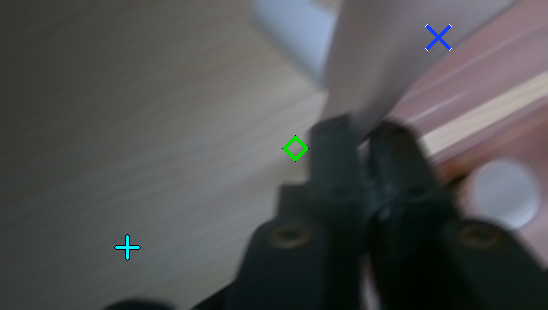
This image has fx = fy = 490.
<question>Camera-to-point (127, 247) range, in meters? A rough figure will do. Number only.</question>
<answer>0.33</answer>
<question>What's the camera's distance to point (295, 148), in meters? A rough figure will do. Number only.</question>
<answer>0.34</answer>
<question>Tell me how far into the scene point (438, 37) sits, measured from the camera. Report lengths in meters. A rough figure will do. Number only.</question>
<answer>0.08</answer>
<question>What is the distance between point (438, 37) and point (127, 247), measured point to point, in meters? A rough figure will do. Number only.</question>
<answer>0.29</answer>
